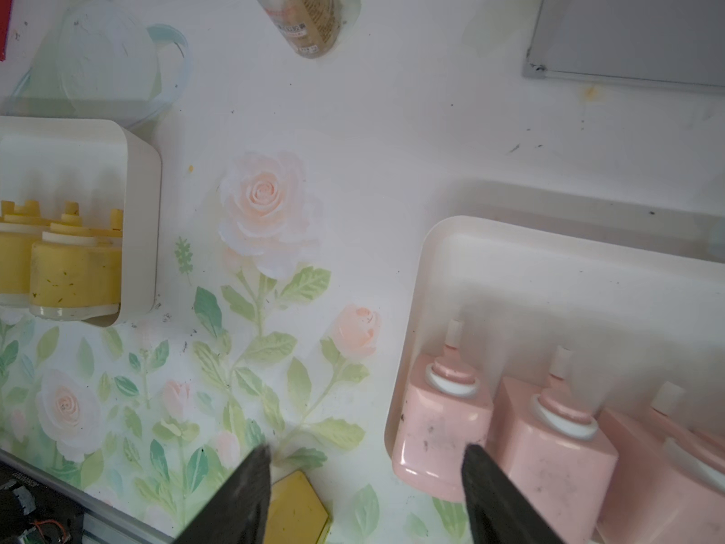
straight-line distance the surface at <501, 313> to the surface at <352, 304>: 0.13 metres.
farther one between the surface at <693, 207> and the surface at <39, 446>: The surface at <39, 446>.
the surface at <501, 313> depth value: 0.24 metres.
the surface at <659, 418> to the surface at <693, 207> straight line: 0.14 metres.
